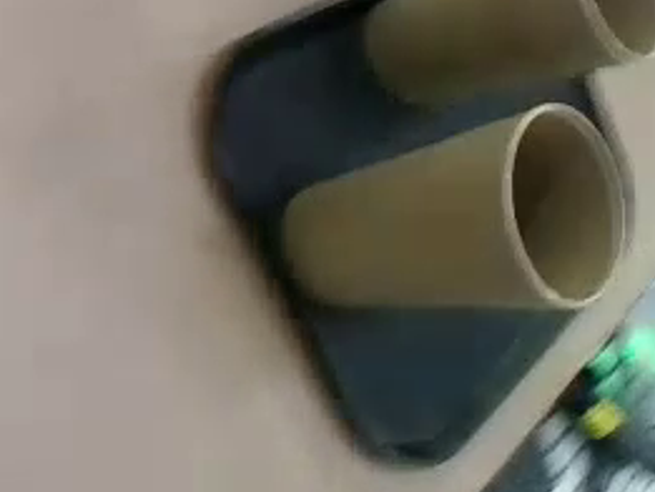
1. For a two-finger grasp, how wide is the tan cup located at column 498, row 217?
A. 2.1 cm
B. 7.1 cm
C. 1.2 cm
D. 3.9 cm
B. 7.1 cm
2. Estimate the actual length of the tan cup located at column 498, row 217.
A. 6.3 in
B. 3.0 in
A. 6.3 in
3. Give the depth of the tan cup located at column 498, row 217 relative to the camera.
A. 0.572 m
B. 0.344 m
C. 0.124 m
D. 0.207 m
B. 0.344 m
